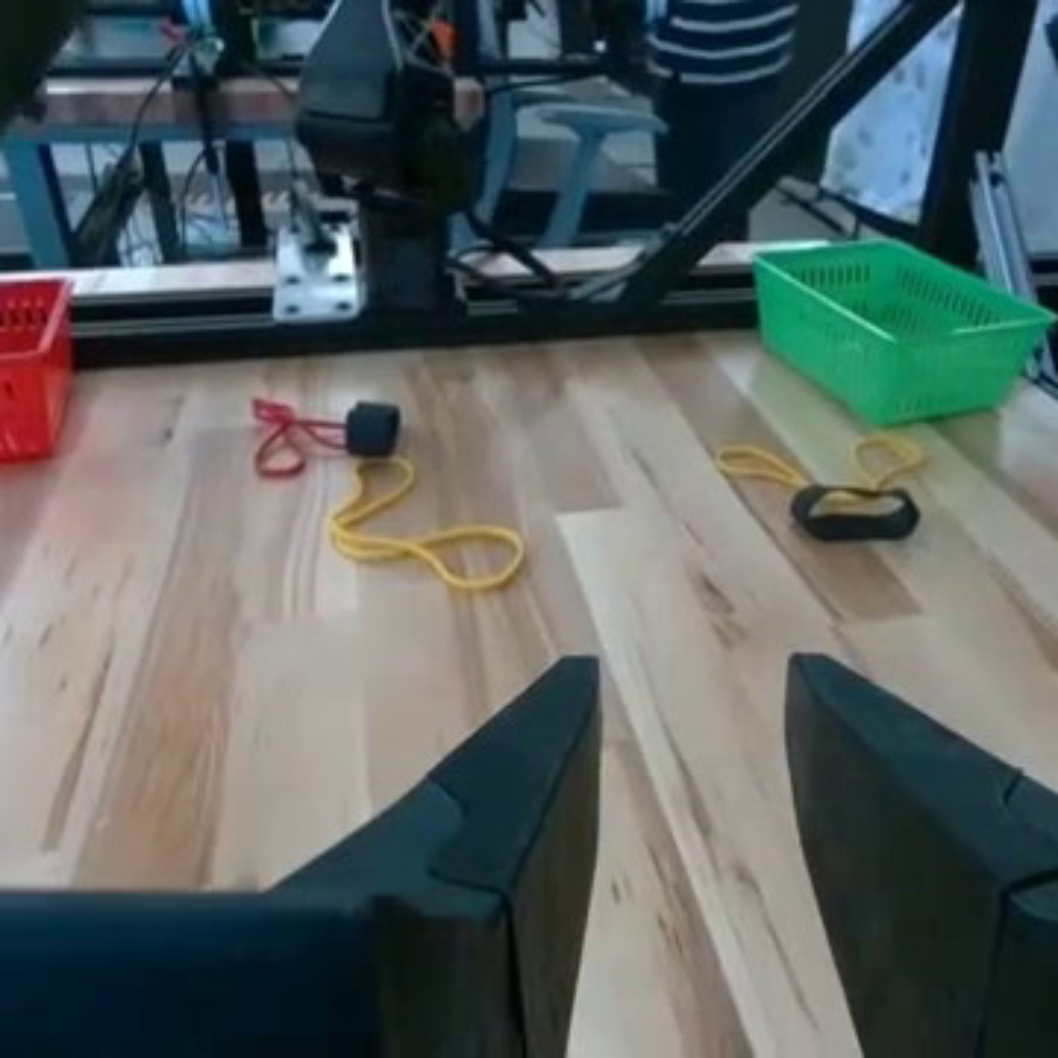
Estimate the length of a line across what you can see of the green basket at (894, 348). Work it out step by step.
True span ≈ 16.3 cm
Edges: (756, 271), (1008, 391)
Span in pixels = √((1008 − 756)² + (391 − 271)²) = 279 px
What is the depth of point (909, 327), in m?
0.614
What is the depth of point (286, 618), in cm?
36.5
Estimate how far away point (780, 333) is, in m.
0.583
